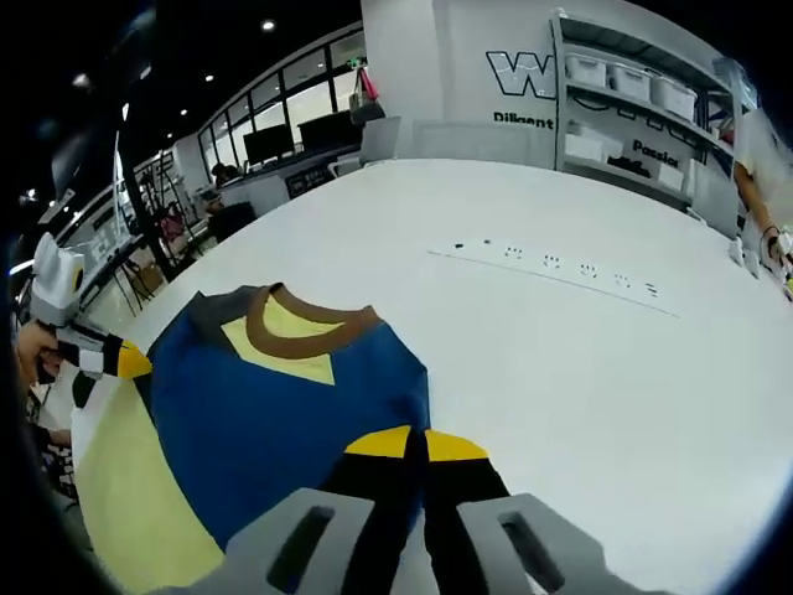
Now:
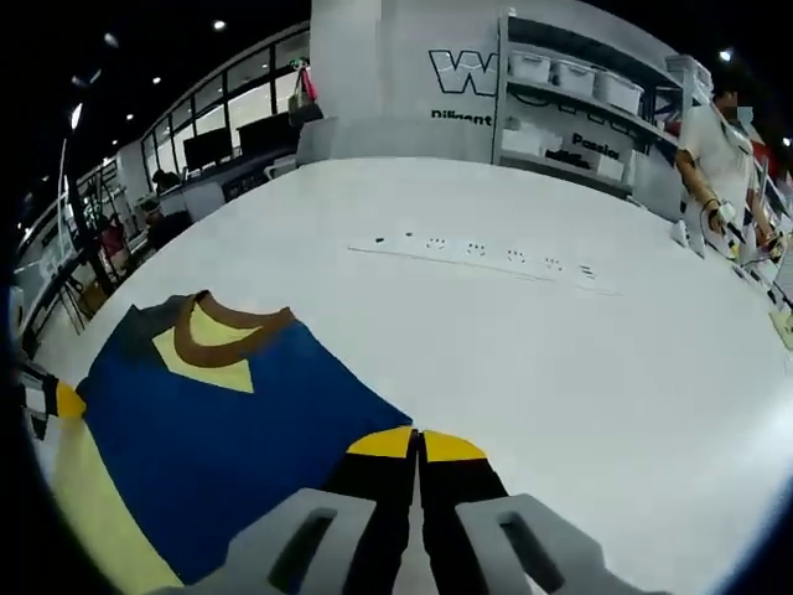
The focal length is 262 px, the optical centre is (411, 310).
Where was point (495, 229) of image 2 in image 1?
[565, 241]
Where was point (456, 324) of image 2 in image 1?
[531, 334]
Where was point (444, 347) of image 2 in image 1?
[520, 356]
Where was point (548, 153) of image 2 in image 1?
[610, 159]
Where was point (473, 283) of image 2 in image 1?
[547, 295]
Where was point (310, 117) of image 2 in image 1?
[372, 115]
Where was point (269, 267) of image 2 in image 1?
[346, 264]
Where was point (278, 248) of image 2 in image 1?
[354, 246]
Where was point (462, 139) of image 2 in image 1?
[526, 143]
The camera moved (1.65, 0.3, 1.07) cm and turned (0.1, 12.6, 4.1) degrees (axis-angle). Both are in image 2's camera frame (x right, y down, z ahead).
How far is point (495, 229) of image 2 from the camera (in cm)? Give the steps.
Same point in image 1: (565, 241)
Lens distortion: too large to triangulate
Depth by eye ≈ 30.1 cm
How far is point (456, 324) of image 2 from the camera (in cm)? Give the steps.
Same point in image 1: (531, 334)
Lens distortion: too large to triangulate
Depth by eye ≈ 18.1 cm
